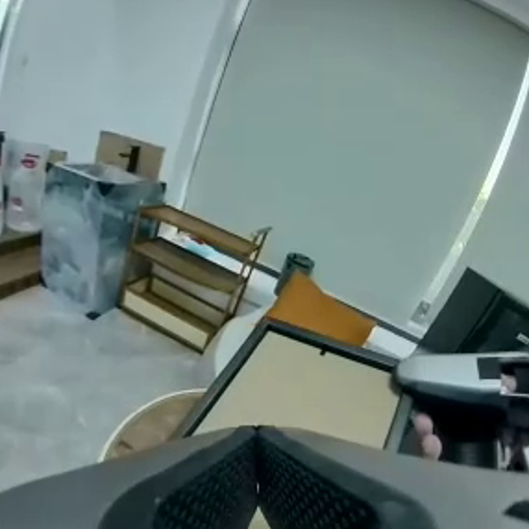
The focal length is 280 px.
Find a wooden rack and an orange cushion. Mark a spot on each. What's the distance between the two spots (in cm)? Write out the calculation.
Wooden rack: pixel (185, 295), depth: about 180.2 cm
Orange cushion: pixel (302, 306), depth: about 144.1 cm
Offset across the image: about 69.6 cm
Depth offset = 180.2 - 144.1 = 36.1 cm
Straight-line distance = sqrt(offset across the image^2 + depth offset^2) = sqrt(69.6^2 + 36.1^2) = 78.4 cm
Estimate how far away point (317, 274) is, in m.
1.736
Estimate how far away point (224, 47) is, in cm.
138.2
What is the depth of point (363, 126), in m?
1.369
